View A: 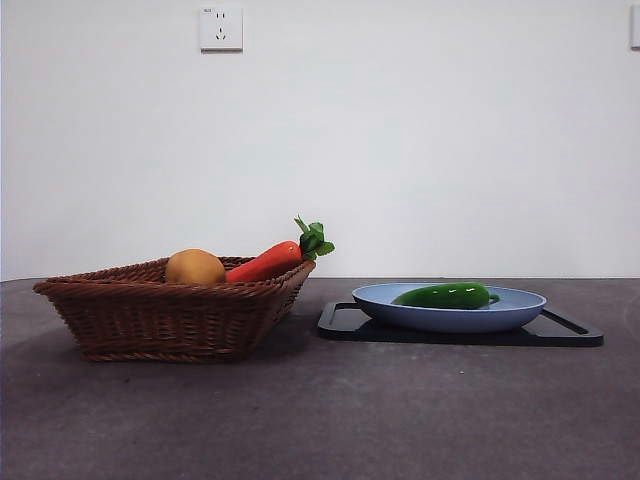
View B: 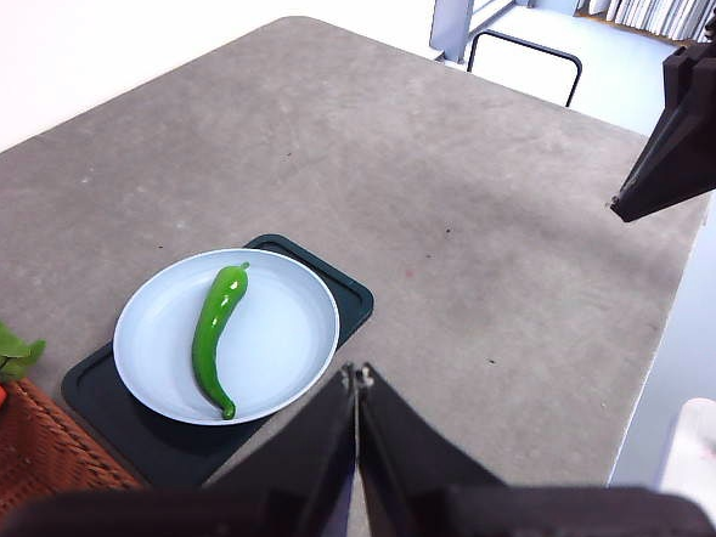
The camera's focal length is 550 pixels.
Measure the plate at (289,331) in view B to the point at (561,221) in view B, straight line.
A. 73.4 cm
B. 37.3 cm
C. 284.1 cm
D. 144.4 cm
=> B
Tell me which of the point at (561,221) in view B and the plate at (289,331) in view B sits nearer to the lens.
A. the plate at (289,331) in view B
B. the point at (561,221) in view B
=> A
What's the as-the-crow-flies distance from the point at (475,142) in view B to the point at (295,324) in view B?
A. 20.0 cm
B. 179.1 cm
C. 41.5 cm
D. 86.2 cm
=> C
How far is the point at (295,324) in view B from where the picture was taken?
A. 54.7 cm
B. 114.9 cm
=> A
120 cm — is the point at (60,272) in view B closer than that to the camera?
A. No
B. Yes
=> B
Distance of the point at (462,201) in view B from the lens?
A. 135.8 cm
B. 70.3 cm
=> B
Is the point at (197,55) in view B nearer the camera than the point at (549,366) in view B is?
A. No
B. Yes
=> A
